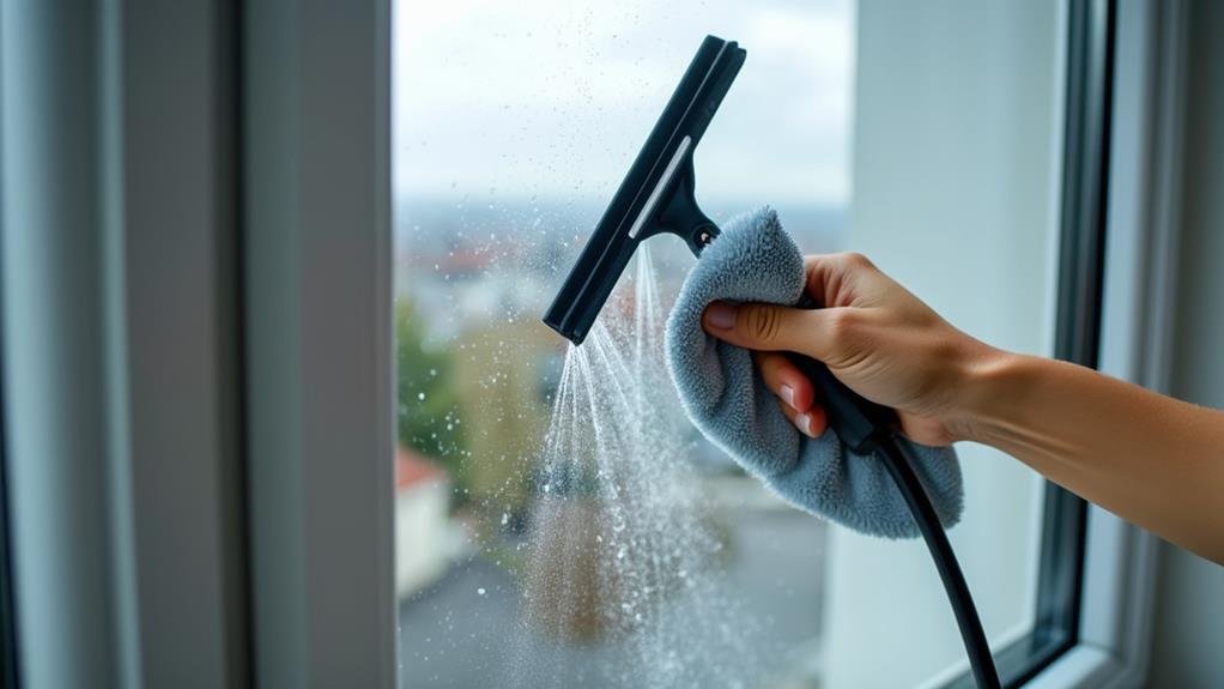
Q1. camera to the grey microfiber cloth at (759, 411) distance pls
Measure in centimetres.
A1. 64.1

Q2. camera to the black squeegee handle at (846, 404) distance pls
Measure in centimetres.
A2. 64.2

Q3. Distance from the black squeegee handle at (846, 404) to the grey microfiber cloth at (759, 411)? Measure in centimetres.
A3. 5.1

